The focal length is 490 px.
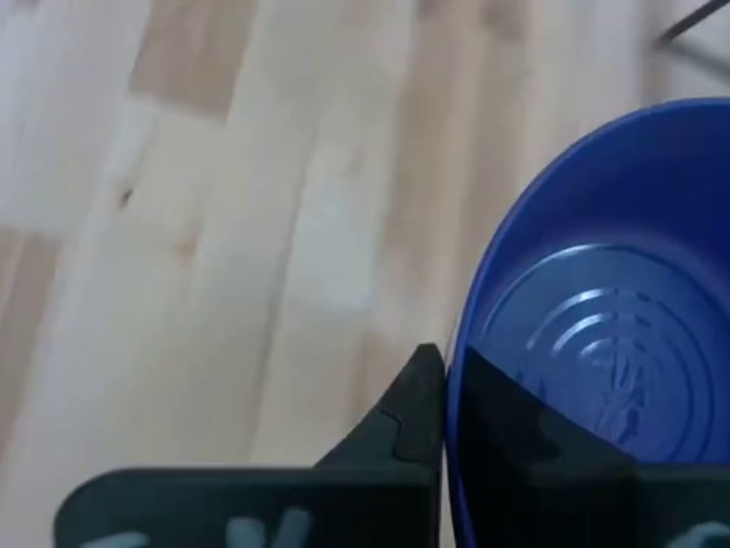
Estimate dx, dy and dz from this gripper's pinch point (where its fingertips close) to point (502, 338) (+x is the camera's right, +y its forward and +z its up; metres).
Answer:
(0.018, 0.018, 0.002)

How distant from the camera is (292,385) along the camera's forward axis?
0.780 feet

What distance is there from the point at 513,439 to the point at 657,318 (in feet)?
0.305

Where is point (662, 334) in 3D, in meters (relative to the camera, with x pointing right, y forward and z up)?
(0.083, 0.132, -0.017)

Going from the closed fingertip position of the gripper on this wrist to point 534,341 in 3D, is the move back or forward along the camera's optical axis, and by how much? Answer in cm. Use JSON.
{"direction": "forward", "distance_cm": 1.9}

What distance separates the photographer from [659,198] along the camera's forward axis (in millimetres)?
125

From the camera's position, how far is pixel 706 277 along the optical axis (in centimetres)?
13.6

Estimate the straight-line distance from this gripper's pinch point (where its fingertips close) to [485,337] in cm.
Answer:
2.2

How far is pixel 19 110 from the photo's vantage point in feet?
0.731

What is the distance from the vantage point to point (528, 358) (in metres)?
0.126

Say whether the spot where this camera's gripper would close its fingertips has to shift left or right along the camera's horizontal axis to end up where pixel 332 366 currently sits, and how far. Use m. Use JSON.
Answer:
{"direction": "left", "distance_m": 0.033}

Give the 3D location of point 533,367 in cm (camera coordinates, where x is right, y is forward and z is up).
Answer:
(4.4, 12.6, -2.4)

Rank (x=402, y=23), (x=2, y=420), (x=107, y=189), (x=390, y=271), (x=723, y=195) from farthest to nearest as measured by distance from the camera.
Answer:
1. (x=402, y=23)
2. (x=390, y=271)
3. (x=107, y=189)
4. (x=2, y=420)
5. (x=723, y=195)

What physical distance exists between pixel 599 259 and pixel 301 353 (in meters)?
0.151

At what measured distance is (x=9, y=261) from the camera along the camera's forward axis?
0.212 meters

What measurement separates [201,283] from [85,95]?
0.100m

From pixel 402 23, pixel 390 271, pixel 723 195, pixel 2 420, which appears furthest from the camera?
pixel 402 23

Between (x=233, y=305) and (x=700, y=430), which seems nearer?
(x=700, y=430)

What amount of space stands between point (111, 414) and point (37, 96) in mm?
143

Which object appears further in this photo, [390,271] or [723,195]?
[390,271]

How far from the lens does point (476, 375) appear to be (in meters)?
0.087

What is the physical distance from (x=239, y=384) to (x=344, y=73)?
0.173 meters

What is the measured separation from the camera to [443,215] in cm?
27.8

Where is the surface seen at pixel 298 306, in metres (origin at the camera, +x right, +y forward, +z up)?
(-0.032, 0.245, -0.016)

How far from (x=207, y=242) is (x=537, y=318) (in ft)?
0.537

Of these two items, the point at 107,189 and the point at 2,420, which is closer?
the point at 2,420

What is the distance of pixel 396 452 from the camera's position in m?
0.061
